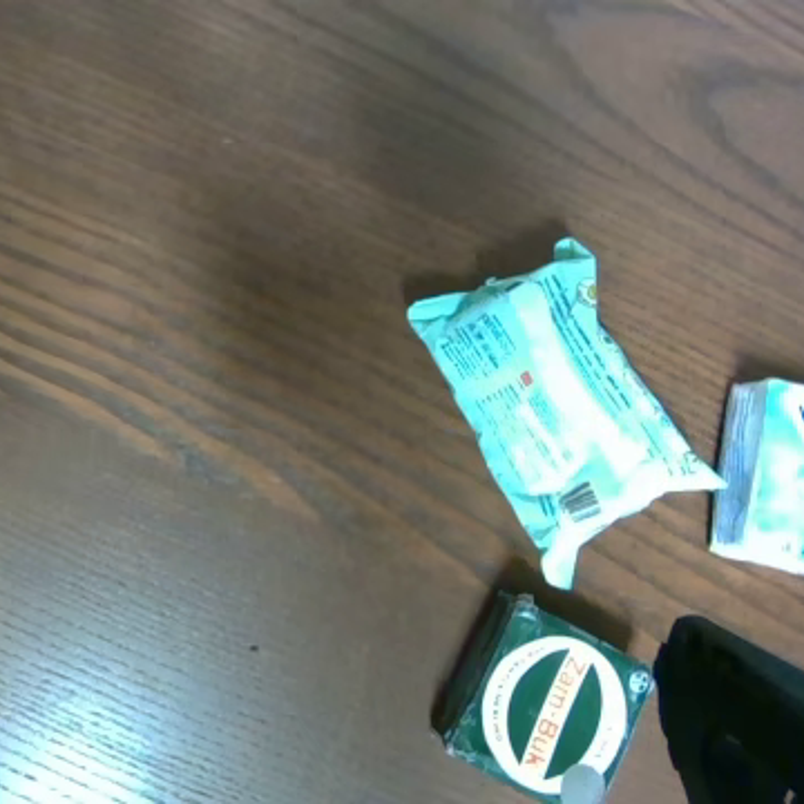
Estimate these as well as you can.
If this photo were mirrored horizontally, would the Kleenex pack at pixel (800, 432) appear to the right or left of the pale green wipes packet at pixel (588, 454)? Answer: Left.
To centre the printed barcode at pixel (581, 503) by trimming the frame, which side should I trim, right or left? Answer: Left.
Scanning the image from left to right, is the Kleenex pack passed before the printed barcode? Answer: No.
